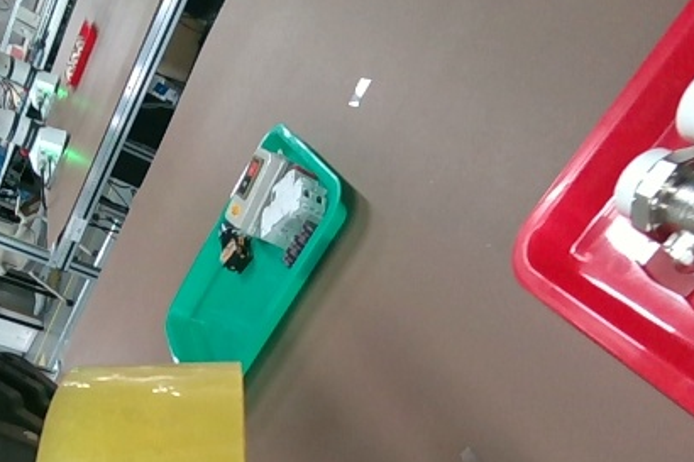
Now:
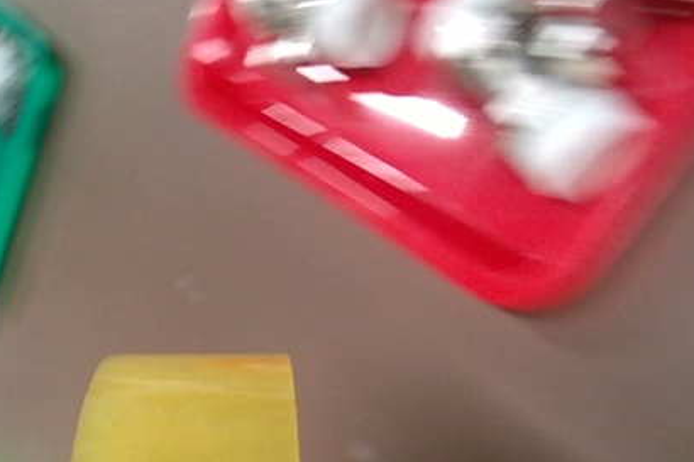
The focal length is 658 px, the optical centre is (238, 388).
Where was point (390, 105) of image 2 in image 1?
out of view
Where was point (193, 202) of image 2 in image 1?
[494, 374]
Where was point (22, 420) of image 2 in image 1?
out of view
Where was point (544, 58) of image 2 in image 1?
out of view
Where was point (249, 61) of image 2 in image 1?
[595, 245]
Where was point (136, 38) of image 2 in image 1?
[447, 195]
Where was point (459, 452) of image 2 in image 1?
out of view
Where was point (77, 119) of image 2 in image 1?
[360, 259]
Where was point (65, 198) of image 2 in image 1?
[331, 332]
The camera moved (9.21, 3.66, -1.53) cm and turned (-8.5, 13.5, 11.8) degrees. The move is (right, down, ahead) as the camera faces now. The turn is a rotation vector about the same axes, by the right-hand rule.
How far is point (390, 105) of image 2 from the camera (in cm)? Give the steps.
Match in image 1: out of view, so can't triangulate
Depth by eye ≈ 37.1 cm
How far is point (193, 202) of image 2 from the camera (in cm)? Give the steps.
Match in image 1: (494, 374)
Lens distortion: small
Corrected for the turn = (494, 374) rotated by (8.5, -13.5, -11.8) degrees = (314, 244)
Disparity in x = 314 − 193 = 121 px
Pixels from centre = 314 − 238 = 76 px
Depth = (focal length × move right − pixels from centre × move ahead) / disparity = (658 × 9.21 − 76 × (-1.53)) / 121 = (6060.18 − (-116.28)) / 121 = 6176.46 / 121 = 51.0 cm
